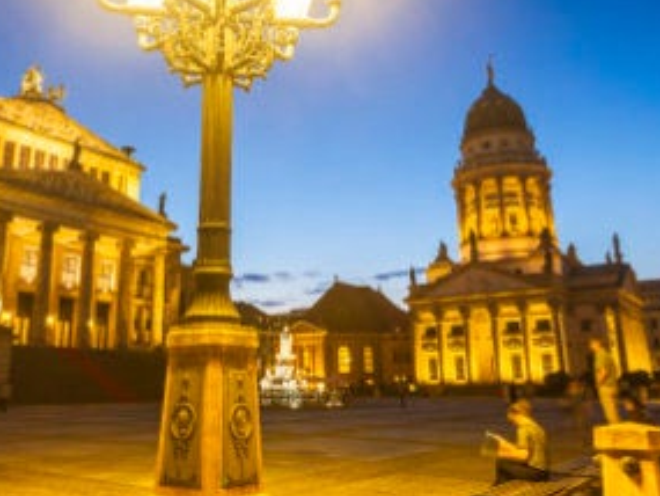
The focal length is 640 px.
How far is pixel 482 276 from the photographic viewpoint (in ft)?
242

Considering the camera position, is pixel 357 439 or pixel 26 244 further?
pixel 26 244

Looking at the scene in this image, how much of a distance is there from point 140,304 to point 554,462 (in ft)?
140

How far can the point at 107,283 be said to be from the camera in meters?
47.9

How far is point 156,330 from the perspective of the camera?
152 ft

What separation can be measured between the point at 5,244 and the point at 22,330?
24.8 ft

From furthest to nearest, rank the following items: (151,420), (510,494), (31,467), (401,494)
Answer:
(151,420)
(31,467)
(401,494)
(510,494)

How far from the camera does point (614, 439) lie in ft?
18.3

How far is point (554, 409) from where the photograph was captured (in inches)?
1523

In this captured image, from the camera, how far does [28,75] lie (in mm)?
49308

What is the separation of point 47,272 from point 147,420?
20210 mm

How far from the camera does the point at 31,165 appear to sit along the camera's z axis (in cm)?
4484

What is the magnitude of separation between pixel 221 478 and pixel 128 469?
23.1 ft

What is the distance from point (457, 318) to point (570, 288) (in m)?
13.0

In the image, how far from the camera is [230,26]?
6002 mm

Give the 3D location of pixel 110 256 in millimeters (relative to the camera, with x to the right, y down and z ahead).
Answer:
(-17066, 574, 48492)

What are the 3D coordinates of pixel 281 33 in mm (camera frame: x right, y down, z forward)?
(-561, -2419, 7054)

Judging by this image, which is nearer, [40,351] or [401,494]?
[401,494]

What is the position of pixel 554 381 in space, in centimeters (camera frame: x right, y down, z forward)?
(1116, 660, 3329)

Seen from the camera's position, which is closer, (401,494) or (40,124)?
(401,494)

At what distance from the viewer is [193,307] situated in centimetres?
504

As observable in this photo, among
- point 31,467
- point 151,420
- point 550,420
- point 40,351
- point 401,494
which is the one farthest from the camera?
point 40,351

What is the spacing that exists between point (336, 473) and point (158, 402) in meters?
28.2
